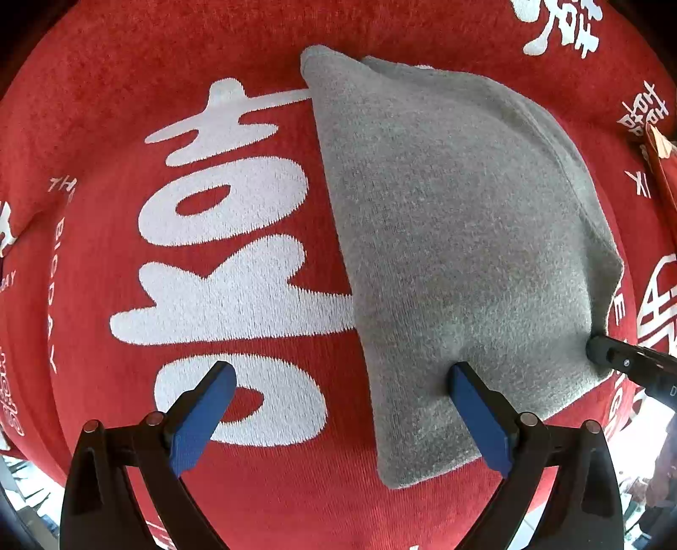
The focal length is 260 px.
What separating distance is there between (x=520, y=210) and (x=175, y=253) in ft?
0.81

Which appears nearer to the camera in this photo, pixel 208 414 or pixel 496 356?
pixel 208 414

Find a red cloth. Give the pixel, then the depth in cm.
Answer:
(262,486), 13.7 cm

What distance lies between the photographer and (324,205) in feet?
0.57

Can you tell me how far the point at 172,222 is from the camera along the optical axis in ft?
0.57

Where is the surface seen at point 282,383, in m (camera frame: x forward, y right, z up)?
(0.150, -0.035, -0.059)

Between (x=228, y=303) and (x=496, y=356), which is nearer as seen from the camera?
(x=496, y=356)

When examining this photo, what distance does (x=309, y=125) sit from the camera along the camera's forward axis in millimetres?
183

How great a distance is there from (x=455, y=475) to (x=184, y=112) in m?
0.39

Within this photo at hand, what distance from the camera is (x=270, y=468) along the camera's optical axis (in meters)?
0.14

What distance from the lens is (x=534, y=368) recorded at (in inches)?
4.68

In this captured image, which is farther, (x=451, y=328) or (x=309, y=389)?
(x=309, y=389)

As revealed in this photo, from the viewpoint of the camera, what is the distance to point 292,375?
0.15 metres

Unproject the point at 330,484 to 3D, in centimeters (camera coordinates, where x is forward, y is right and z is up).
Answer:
(13.9, -0.6, -13.3)

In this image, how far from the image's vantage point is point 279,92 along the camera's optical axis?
7.44 inches

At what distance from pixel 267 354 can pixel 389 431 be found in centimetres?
8.5

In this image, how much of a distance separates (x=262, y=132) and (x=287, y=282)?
13.0 centimetres

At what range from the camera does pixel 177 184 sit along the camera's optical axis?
0.17m
